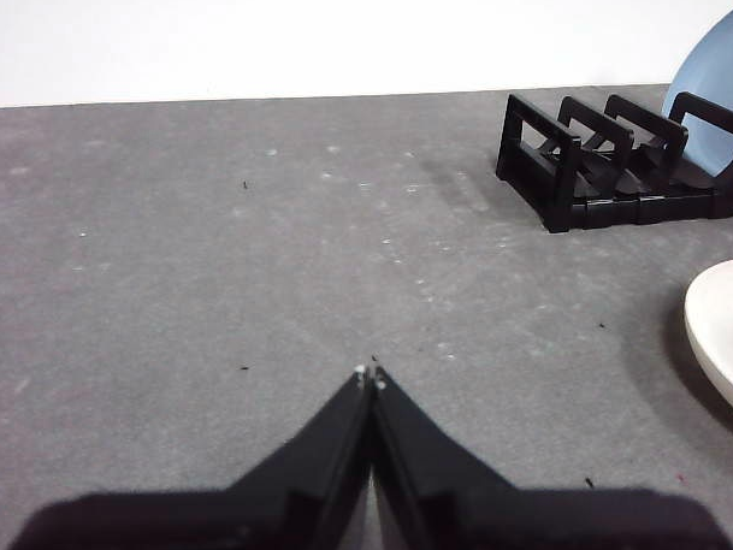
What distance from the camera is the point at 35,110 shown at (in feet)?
2.17

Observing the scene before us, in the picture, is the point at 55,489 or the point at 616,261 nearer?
the point at 55,489

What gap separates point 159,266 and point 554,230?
0.30 m

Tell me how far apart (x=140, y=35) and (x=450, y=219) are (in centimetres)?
46.9

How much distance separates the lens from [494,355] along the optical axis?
0.32 meters

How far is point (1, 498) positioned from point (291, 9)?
2.039 feet

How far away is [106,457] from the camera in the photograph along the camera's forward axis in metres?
0.25

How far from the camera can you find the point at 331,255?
1.326ft

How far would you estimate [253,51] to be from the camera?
2.294 feet

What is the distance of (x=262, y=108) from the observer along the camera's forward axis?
68.7 cm

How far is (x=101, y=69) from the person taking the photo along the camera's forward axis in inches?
26.52

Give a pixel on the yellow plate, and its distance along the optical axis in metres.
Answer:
(717, 327), 0.318 metres

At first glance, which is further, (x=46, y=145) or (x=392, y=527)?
(x=46, y=145)

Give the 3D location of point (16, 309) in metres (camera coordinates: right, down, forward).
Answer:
(-0.217, 0.022, 0.342)

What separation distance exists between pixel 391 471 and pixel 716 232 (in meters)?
0.45

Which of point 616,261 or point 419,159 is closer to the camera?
point 616,261

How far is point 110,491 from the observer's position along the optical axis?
0.787 ft

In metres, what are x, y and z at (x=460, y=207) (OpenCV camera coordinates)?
(0.081, -0.059, 0.474)
